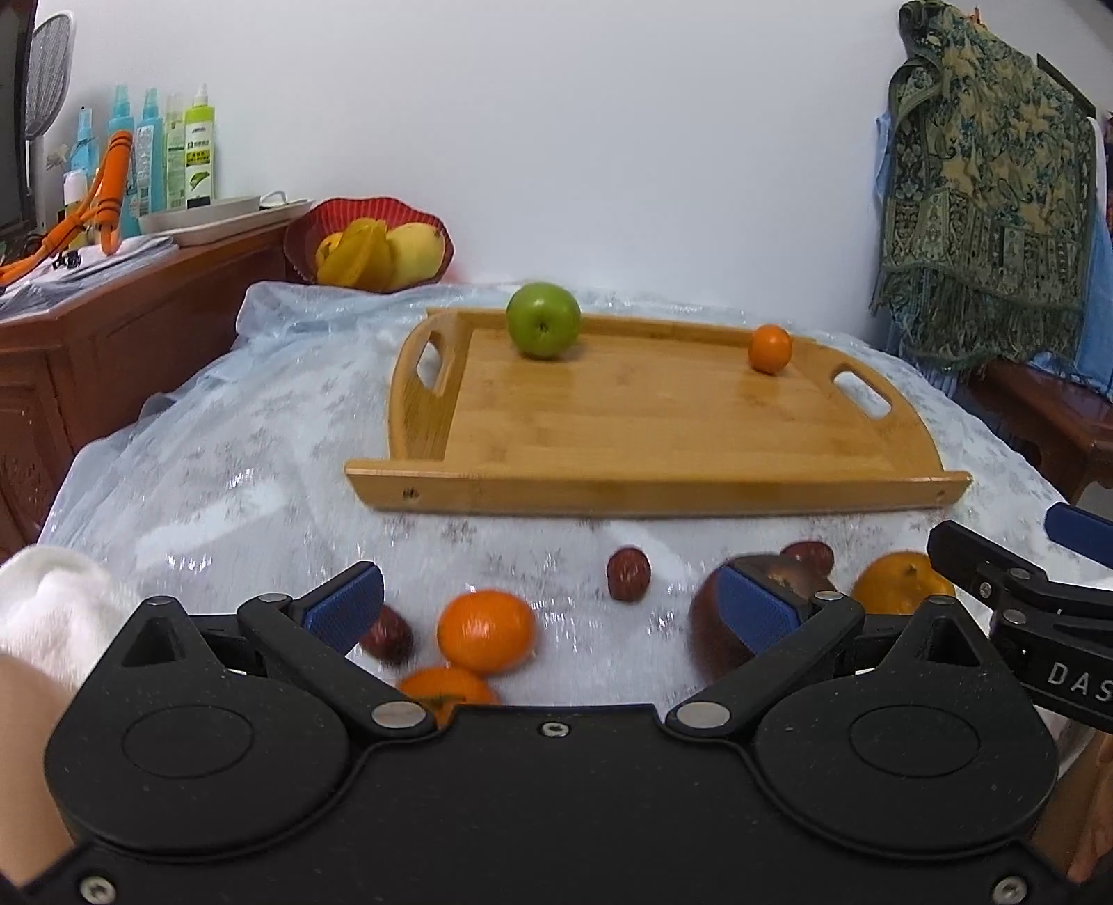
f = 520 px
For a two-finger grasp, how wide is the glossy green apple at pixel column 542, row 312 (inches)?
2.2
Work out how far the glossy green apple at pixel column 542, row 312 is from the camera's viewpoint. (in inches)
14.8
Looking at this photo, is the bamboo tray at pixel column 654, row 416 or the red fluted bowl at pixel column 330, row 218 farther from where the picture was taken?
red fluted bowl
